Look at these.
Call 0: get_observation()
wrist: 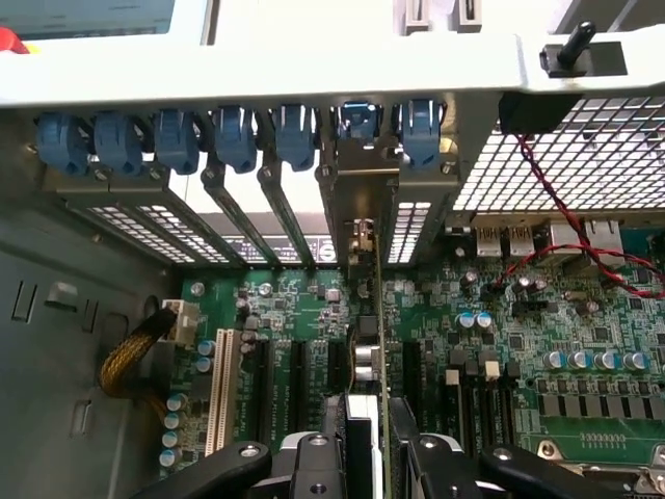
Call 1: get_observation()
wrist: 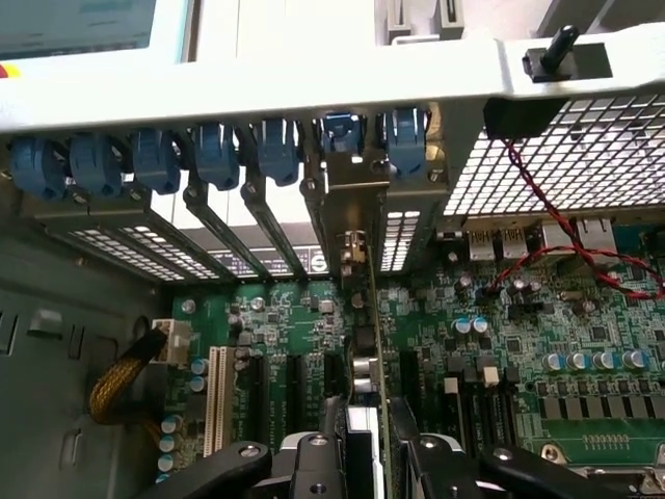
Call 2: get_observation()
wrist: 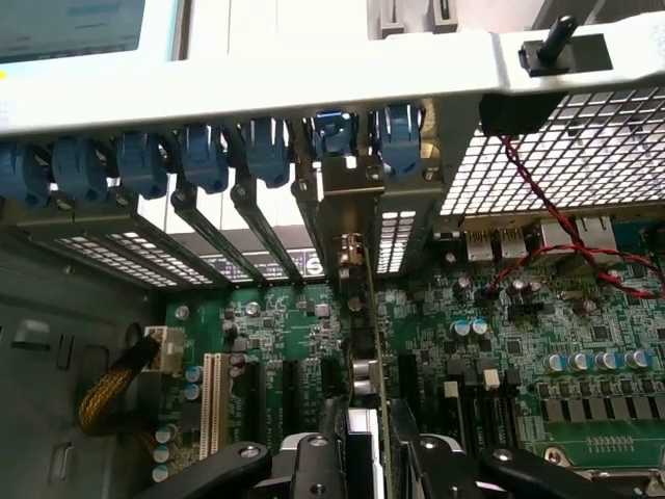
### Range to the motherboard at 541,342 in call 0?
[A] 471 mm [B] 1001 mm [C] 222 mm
[C] 222 mm

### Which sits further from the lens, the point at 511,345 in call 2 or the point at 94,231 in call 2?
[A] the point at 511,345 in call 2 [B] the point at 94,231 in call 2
[A] the point at 511,345 in call 2

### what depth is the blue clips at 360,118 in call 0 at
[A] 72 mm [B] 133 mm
[B] 133 mm

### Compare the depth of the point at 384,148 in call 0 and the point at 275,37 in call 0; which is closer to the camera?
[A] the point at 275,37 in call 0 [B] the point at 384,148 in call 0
[B] the point at 384,148 in call 0

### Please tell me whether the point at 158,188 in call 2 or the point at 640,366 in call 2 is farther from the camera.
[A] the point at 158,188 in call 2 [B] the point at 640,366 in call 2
[B] the point at 640,366 in call 2

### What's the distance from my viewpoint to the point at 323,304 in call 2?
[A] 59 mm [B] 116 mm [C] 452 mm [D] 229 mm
[D] 229 mm

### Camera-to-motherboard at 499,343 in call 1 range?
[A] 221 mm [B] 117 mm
[A] 221 mm

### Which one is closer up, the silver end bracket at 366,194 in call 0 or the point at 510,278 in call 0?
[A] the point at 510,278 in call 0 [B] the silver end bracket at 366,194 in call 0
[B] the silver end bracket at 366,194 in call 0

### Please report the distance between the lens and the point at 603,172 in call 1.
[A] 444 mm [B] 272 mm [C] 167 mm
[C] 167 mm

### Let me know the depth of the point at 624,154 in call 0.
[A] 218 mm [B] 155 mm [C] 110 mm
[B] 155 mm

